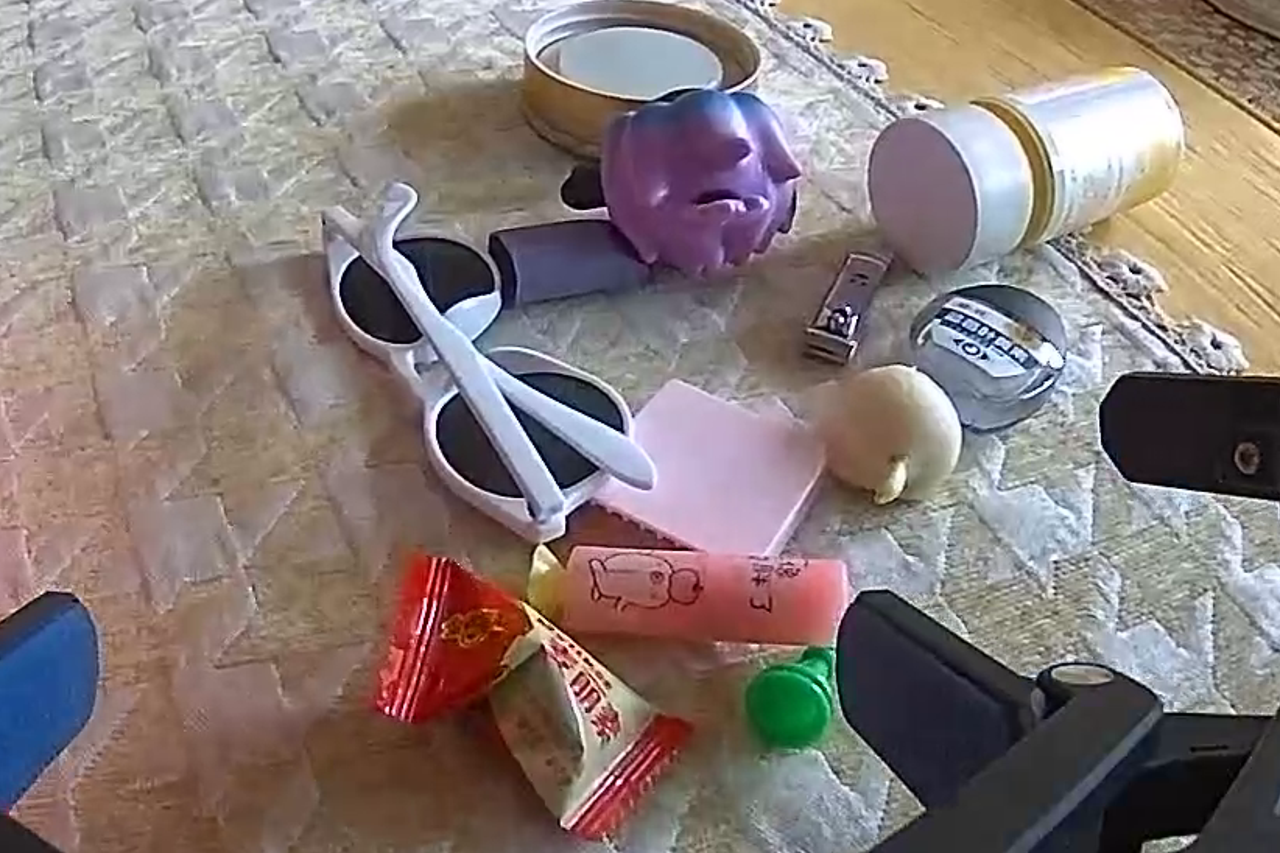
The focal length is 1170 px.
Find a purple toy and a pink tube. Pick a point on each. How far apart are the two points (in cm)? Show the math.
Purple toy: at (703, 176), depth ≈ 27.8 cm
Pink tube: at (703, 596), depth ≈ 20.3 cm
Gap across the image ≈ 8.6 cm
Depth gap = 27.8 − 20.3 = 7.5 cm
Distance = √(gap across the image² + depth gap²) = √(8.6² + 7.5²) = 11.4 cm
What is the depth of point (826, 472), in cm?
24.3
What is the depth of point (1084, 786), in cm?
7.0
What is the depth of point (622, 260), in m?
0.29
